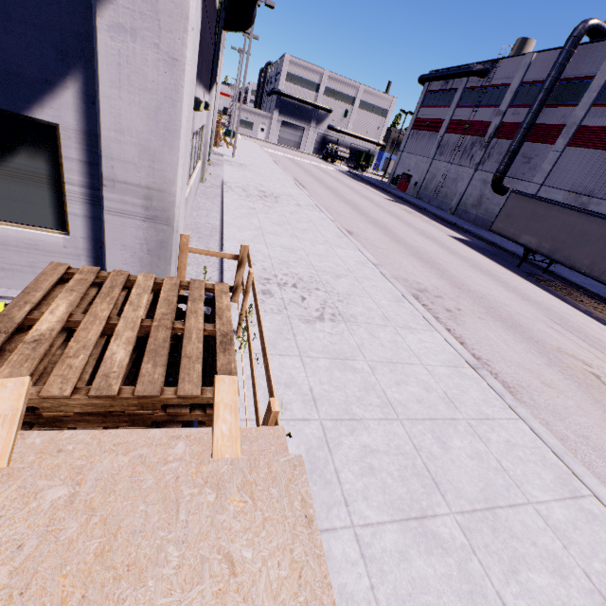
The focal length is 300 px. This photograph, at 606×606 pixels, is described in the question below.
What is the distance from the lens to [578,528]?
3662mm

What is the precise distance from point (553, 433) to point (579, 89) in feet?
103

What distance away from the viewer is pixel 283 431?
70.9 inches

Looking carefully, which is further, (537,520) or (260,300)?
(260,300)

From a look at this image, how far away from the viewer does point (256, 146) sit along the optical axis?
137ft

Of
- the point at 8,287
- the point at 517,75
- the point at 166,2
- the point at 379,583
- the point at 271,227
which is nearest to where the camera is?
the point at 379,583

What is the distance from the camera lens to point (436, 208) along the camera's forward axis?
3484cm

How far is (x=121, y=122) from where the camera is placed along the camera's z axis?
3.72 meters

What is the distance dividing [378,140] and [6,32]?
245ft

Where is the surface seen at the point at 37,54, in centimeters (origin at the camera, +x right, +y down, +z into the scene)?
(-299, -280, 341)

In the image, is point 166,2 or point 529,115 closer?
point 166,2

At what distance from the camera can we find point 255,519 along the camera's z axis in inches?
51.6

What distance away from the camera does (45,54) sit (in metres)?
3.42

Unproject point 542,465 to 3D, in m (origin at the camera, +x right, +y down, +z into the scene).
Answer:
(3.48, 2.36, 4.41)

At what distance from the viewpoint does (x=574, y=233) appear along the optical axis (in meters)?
16.0

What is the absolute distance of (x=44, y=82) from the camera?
354 cm

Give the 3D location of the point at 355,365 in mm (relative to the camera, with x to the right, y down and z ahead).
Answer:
(911, 1075, 5254)

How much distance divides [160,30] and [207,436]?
4265 millimetres

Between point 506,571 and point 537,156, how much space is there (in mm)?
33056

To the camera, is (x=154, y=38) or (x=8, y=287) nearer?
(x=154, y=38)

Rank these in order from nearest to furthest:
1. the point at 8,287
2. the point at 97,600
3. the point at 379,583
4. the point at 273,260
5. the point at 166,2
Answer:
the point at 97,600 → the point at 379,583 → the point at 166,2 → the point at 8,287 → the point at 273,260

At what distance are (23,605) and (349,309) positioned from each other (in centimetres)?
645

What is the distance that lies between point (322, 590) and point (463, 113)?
44500 millimetres
